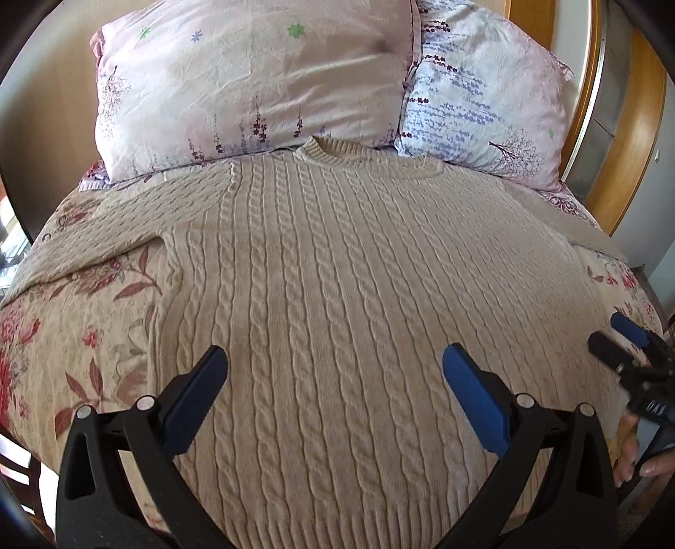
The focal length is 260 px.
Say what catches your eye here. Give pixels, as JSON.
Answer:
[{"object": "beige cable-knit sweater", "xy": [337, 270]}, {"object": "wooden headboard", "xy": [42, 105]}]

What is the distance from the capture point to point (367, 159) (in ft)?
1.182

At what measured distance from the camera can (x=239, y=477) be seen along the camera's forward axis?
0.336 feet

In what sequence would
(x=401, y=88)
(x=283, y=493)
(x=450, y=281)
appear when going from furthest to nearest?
(x=401, y=88) → (x=450, y=281) → (x=283, y=493)

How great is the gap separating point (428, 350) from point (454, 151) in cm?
35.5

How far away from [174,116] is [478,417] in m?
0.426

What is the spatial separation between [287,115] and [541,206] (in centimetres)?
46.6

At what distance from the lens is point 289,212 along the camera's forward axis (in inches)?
10.01

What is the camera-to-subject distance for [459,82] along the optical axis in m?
0.306

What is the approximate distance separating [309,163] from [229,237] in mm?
182

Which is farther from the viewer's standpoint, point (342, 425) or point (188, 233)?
point (188, 233)

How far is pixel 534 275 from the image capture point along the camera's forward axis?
22.0cm

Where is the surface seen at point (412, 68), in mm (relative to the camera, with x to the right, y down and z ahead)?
(129, -353, 322)

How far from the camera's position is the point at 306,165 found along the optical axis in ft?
1.077

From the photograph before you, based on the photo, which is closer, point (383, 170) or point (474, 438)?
point (474, 438)

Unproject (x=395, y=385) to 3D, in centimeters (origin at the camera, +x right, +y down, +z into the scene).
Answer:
(3.6, 6.6, 14.4)

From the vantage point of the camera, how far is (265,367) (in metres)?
0.148

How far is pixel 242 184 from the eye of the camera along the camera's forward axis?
0.284m
